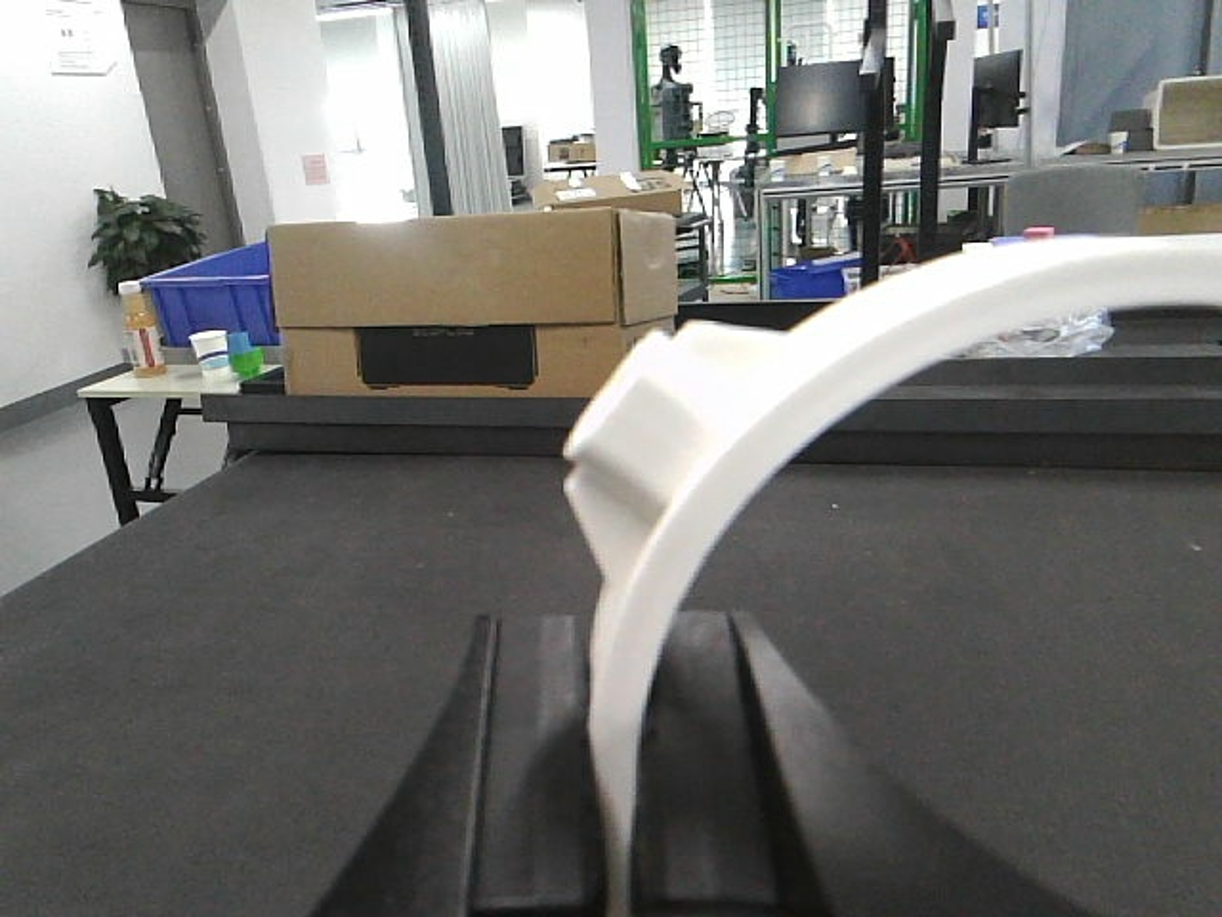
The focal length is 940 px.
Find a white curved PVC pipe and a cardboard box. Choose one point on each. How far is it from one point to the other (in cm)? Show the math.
White curved PVC pipe: at (711, 405), depth: about 8.6 cm
Cardboard box: at (503, 304), depth: about 110.1 cm
Gap across the image: about 19.5 cm
Depth gap = 110.1 - 8.6 = 101.5 cm
Straight-line distance = sqrt(gap across the image^2 + depth gap^2) = sqrt(19.5^2 + 101.5^2) = 103.4 cm
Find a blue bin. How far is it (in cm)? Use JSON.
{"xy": [218, 291], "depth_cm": 182.5}
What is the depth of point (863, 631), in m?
0.72
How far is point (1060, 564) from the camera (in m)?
0.79
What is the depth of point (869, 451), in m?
1.01
